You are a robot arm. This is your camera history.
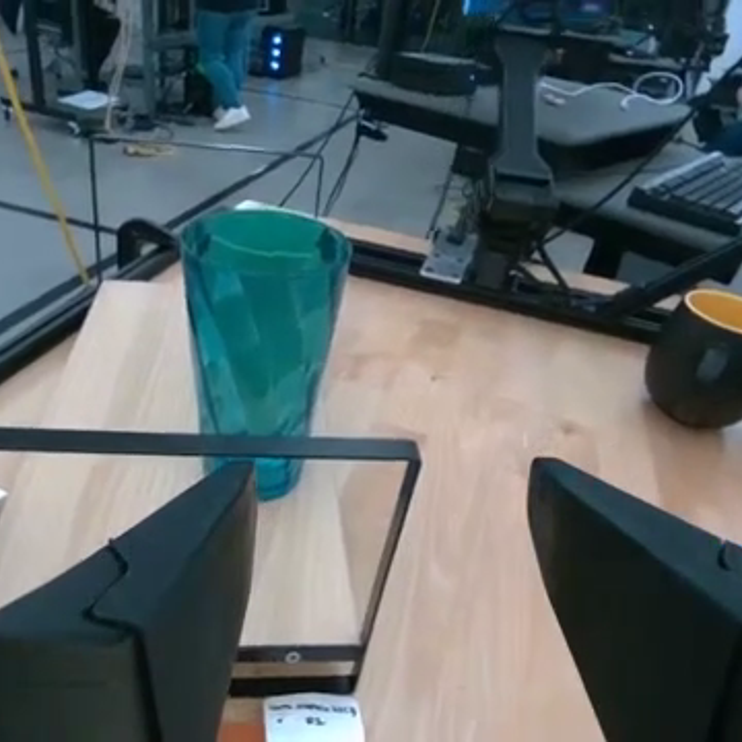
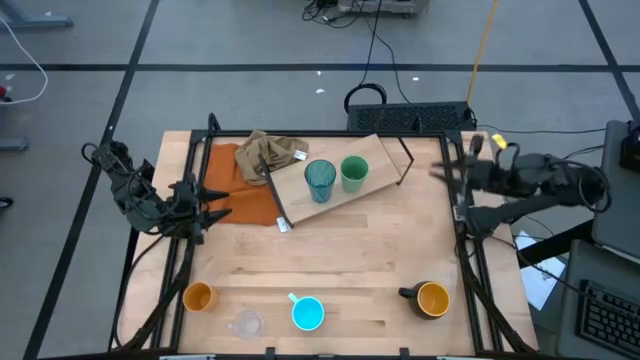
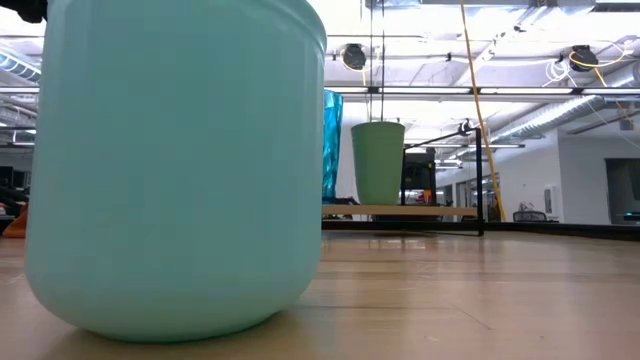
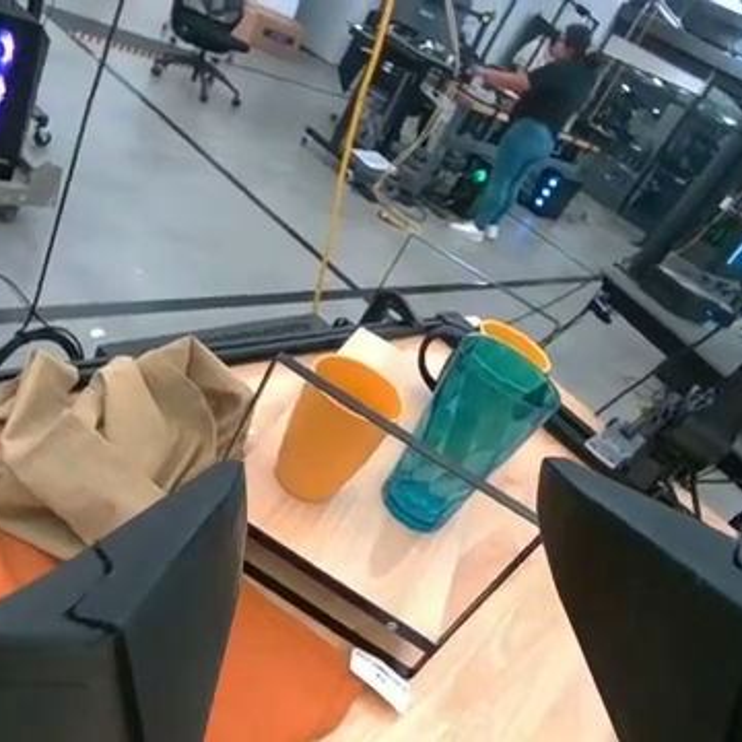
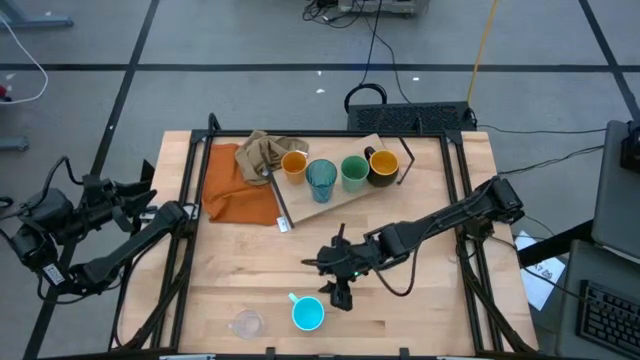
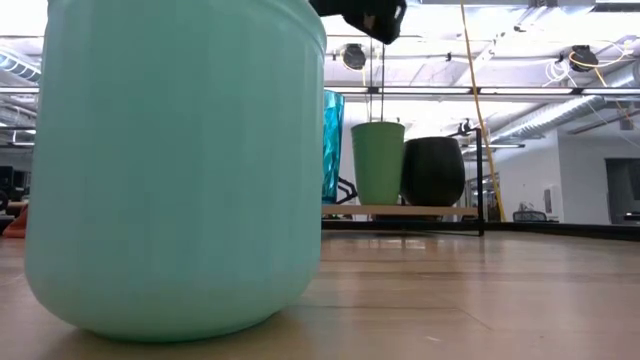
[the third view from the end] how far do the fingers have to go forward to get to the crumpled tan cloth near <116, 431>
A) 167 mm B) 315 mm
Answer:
B
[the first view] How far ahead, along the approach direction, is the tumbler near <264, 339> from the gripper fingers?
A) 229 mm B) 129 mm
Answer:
A
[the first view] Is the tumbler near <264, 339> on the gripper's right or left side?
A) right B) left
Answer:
B
